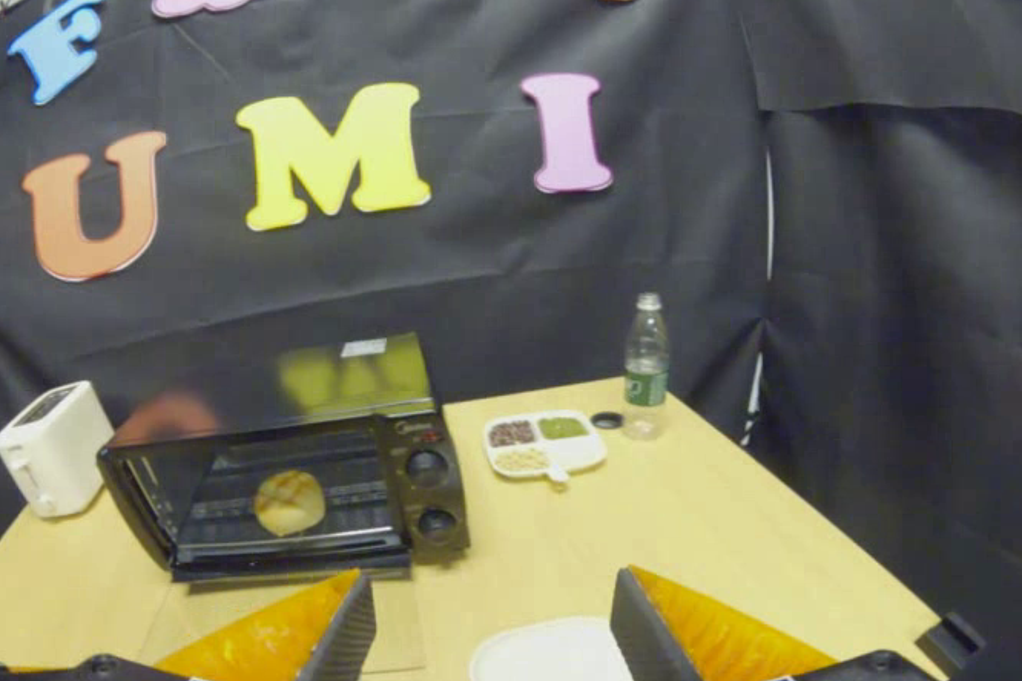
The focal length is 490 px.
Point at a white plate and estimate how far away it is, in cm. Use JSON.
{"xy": [577, 453], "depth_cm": 62.0}
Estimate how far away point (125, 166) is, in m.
0.638
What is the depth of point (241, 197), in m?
0.774
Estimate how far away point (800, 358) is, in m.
0.911
